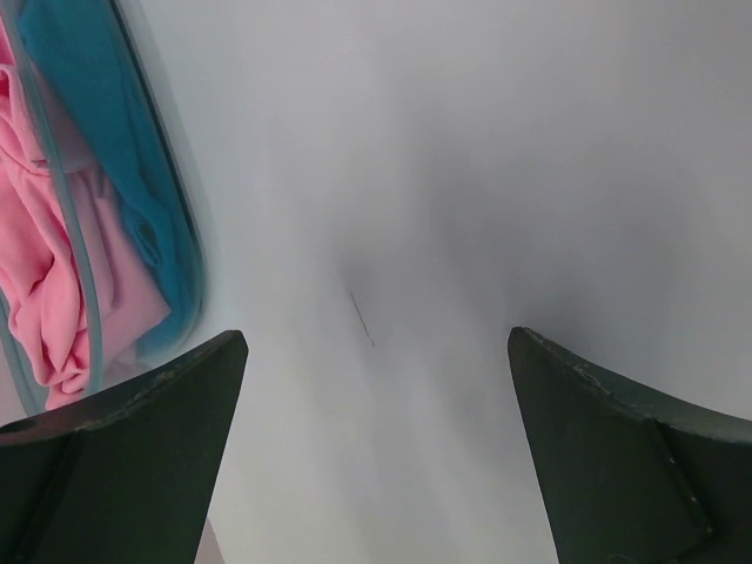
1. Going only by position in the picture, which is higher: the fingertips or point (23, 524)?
The fingertips are higher in the picture.
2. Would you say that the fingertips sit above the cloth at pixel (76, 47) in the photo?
No.
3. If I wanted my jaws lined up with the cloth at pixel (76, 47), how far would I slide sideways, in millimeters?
For the cloth at pixel (76, 47): 171 mm left.
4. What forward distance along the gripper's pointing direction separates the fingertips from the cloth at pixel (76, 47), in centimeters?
About 19.0 cm along the axis.
